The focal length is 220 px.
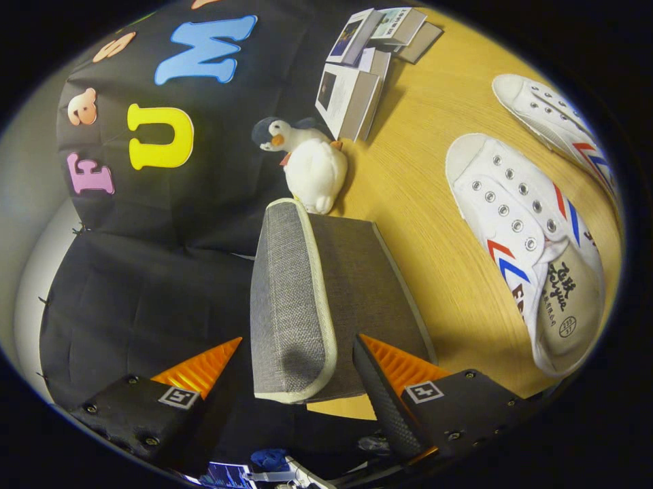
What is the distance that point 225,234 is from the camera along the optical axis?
1084 mm

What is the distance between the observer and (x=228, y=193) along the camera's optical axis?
2.894 feet

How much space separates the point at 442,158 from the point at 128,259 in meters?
1.306

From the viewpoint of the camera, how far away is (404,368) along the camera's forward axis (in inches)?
3.85

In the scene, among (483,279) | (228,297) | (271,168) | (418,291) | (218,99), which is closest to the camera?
(483,279)

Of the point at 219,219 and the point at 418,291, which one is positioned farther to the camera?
the point at 219,219

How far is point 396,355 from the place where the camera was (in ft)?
0.373

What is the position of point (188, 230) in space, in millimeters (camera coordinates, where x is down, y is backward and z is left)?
(-91, -1004, 716)

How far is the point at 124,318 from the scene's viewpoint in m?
0.624

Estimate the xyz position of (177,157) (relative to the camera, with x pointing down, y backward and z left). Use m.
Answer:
(-0.406, -0.673, 0.571)

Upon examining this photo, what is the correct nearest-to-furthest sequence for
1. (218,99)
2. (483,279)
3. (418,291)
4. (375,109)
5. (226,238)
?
(483,279)
(418,291)
(375,109)
(218,99)
(226,238)

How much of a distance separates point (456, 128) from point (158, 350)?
3.817 ft

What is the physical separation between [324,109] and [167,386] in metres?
0.598

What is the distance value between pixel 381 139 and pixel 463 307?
1.110ft

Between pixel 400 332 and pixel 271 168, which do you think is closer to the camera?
pixel 400 332

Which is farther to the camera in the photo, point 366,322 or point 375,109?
point 375,109

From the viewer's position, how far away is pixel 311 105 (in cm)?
62.9

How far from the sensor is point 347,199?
1.573ft

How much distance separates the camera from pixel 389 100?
1.067 ft

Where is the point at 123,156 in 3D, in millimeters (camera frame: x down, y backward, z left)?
(-448, -565, 825)

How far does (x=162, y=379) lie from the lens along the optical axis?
6.7cm

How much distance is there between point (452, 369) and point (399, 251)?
198 millimetres

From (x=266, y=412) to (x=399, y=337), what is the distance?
2.770 ft
